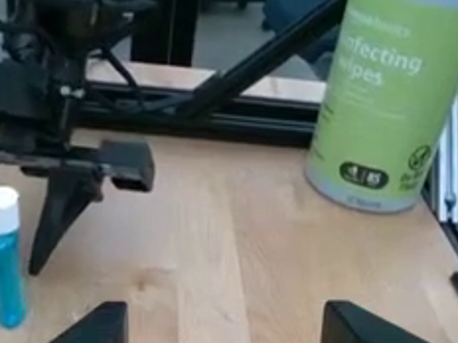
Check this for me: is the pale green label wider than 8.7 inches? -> no
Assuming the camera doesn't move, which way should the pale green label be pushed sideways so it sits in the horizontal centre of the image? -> left
